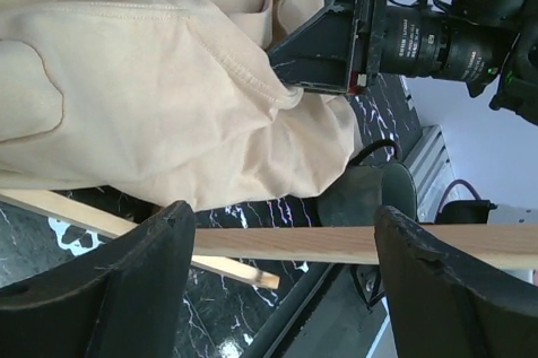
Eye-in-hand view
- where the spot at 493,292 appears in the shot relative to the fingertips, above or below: below
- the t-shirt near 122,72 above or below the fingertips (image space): above
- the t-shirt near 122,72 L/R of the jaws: left
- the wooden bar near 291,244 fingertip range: 8.6 centimetres
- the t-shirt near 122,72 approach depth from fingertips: 12.2 centimetres
